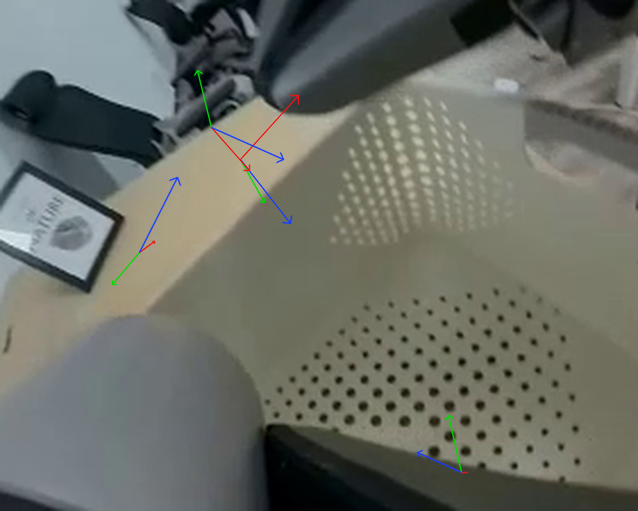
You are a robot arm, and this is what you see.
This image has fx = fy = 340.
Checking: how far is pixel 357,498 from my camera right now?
About 6.9 cm.
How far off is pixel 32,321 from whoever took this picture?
About 50.3 cm.
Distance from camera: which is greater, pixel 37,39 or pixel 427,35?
Pixel 37,39.
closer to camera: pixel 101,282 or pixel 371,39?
Pixel 371,39.
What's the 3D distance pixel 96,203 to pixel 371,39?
About 58.0 cm.
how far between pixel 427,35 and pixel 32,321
About 73.1 cm.
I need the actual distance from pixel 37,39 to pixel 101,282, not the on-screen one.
About 167.2 cm.
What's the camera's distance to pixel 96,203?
About 50.9 cm.
